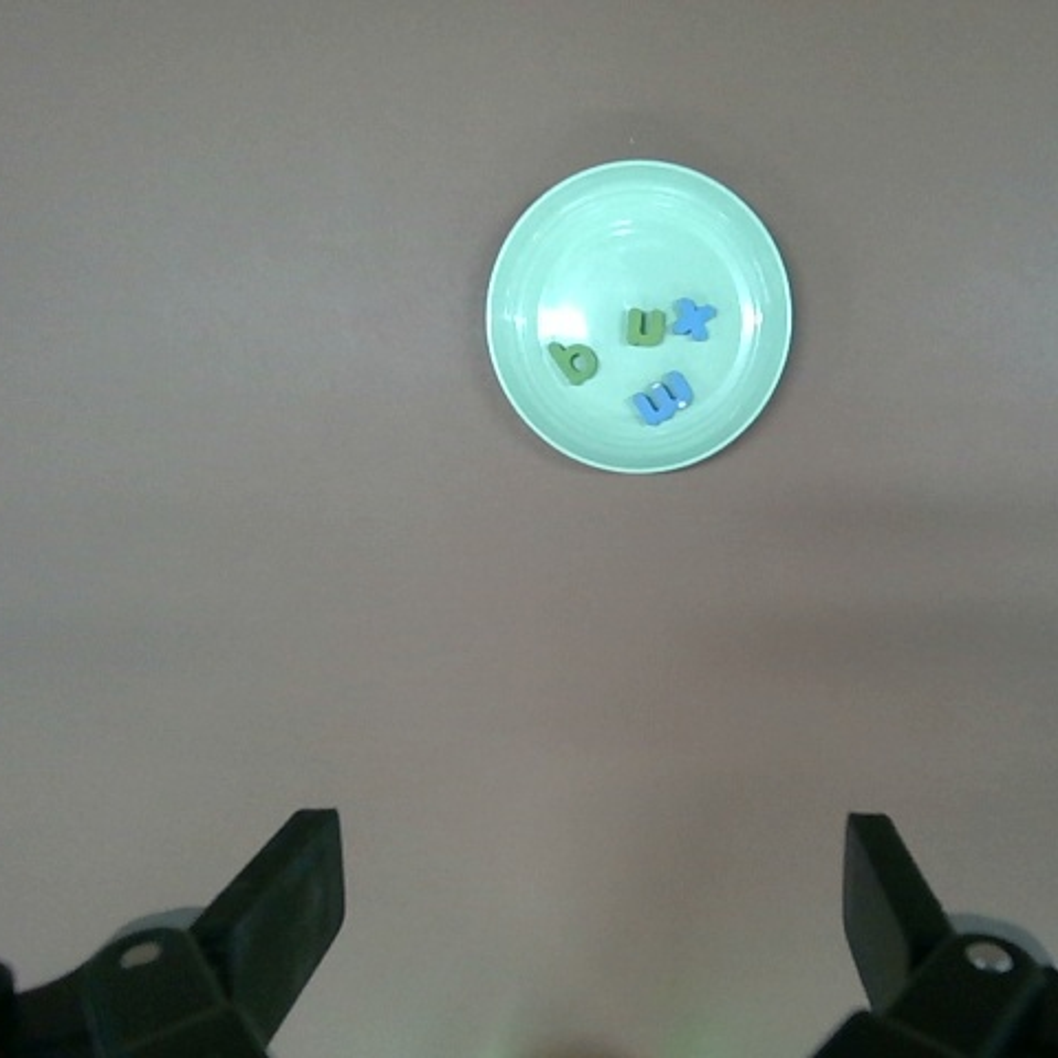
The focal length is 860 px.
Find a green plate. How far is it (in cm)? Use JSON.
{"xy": [618, 219], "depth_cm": 56.3}
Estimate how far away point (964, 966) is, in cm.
10.3
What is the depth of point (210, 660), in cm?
62.2
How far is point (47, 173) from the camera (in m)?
0.566
